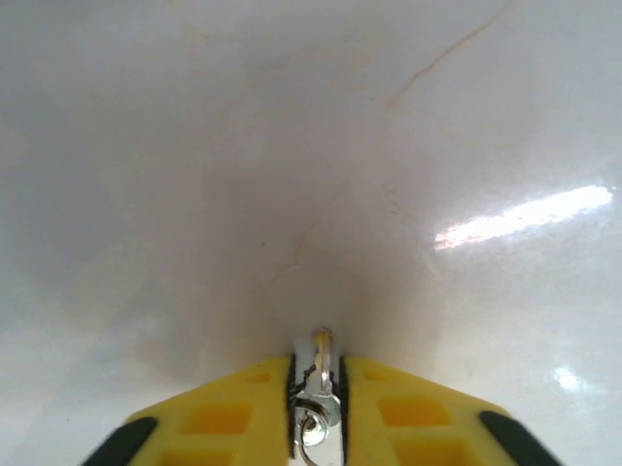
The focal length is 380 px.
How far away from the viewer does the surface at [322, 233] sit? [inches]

About 3.0 in.

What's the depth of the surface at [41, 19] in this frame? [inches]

Roughly 2.4 in from the viewpoint.

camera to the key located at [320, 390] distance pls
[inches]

3.4 in.

